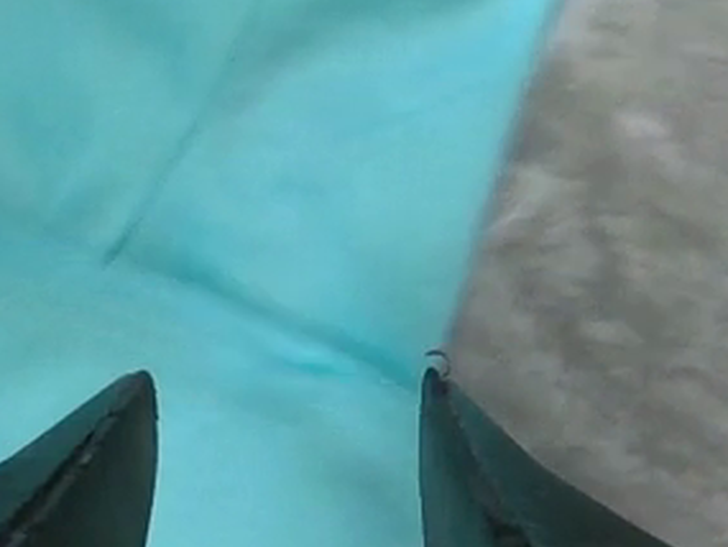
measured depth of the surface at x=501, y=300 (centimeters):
23.8
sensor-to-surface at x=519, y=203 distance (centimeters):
23.7
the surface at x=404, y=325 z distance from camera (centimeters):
23.4
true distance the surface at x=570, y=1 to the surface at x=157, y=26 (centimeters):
9.6
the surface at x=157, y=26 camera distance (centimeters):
23.0
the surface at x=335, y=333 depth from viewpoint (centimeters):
23.3
